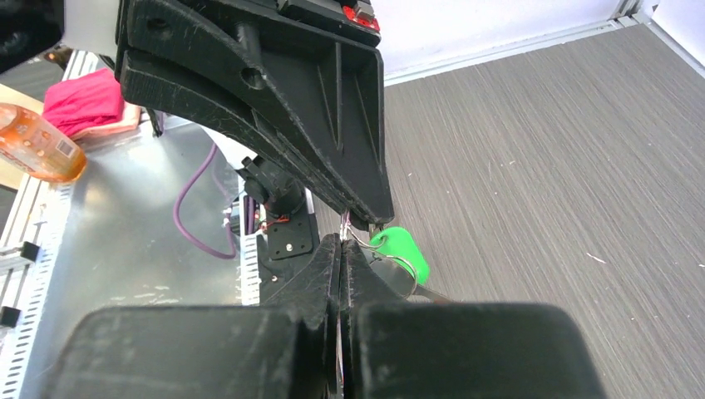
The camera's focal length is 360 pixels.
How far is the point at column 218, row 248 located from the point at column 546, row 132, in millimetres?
about 583 millimeters
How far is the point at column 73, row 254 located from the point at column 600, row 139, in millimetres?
about 917 millimeters
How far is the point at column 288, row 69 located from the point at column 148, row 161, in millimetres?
about 677 millimeters
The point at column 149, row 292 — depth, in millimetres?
about 563 millimeters
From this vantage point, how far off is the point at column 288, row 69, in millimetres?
about 148 millimeters
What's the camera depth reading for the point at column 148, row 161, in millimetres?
about 712 millimeters
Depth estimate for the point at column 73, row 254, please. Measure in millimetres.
about 622 millimeters
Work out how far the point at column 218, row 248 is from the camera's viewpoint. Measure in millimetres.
about 587 millimeters
